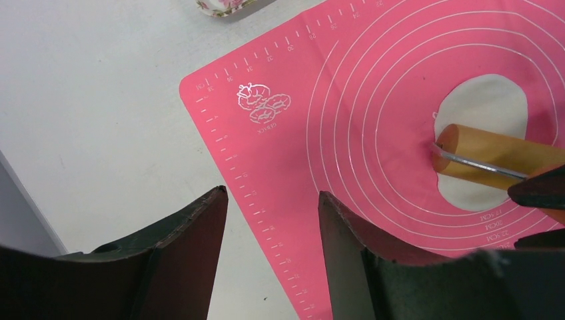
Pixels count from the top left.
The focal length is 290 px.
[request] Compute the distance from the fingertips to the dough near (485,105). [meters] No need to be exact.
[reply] 0.21
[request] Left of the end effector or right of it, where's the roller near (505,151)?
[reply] right
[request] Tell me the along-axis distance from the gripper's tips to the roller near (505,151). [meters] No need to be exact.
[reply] 0.05
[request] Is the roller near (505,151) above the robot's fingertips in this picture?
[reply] yes
